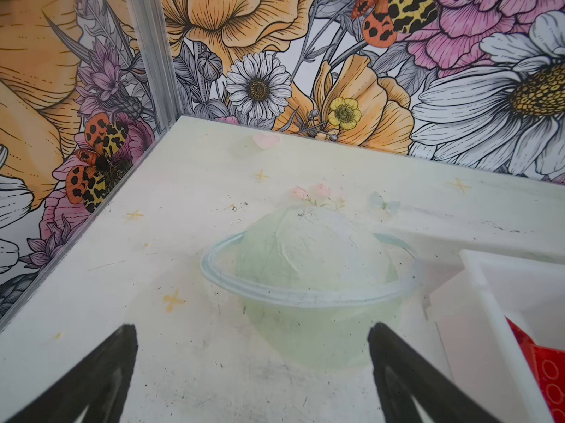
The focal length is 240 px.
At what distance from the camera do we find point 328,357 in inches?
9.50

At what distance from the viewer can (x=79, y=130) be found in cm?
29.8

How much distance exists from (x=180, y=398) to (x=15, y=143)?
30.4cm

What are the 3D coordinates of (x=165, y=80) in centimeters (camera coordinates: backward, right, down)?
(-42.6, -22.5, -23.6)

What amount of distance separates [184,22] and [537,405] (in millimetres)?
573

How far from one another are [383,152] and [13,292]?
1.912 feet

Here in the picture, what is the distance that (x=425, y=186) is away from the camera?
415 mm

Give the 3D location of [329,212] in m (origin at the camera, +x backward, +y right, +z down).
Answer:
(-0.356, 0.066, 0.000)

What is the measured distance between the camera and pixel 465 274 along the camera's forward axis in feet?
0.784

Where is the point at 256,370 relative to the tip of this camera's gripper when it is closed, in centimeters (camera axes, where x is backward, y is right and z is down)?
(-12.9, -1.4, 9.1)

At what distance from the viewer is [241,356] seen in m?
0.229

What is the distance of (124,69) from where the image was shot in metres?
0.354

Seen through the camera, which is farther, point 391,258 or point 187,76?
point 187,76

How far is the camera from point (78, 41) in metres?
0.273

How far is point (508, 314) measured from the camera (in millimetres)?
296

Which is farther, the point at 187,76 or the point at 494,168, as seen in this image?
the point at 494,168

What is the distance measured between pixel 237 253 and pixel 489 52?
43.5cm

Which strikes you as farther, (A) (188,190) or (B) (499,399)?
(A) (188,190)

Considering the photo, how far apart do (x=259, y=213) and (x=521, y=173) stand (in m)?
0.485

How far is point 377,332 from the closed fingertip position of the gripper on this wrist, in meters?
0.048

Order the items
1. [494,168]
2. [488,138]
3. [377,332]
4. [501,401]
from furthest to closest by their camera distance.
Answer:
[494,168], [488,138], [501,401], [377,332]

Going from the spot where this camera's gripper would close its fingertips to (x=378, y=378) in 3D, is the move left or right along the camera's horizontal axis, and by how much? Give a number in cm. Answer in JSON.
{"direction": "right", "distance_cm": 4.8}

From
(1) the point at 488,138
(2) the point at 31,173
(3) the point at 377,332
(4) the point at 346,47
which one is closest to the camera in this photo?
(3) the point at 377,332

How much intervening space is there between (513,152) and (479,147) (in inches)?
2.03

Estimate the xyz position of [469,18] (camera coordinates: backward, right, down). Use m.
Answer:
(-0.342, 0.245, -0.242)

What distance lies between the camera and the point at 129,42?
35.5 centimetres

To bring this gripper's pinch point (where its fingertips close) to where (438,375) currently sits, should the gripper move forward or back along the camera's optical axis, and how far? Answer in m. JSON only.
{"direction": "back", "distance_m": 0.020}
